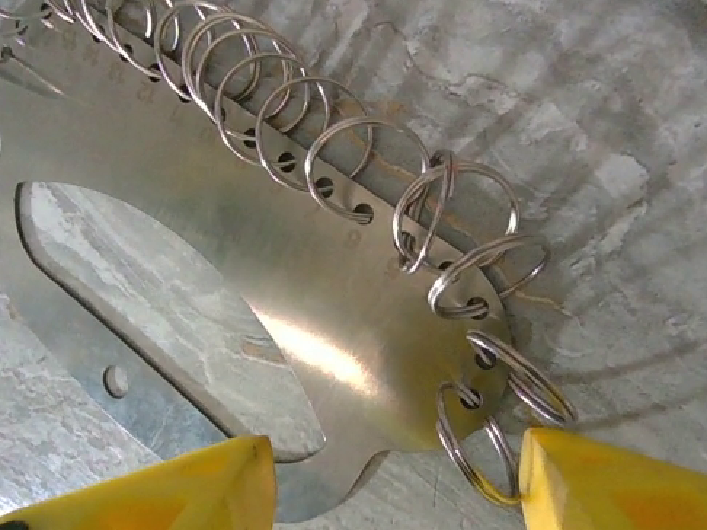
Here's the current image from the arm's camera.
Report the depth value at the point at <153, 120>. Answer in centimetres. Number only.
13.5
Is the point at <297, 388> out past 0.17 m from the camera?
no
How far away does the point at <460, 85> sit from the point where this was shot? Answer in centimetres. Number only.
10.6
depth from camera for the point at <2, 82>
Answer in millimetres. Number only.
154
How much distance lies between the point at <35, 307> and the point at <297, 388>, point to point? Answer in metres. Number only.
0.079
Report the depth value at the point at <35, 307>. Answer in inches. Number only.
6.1
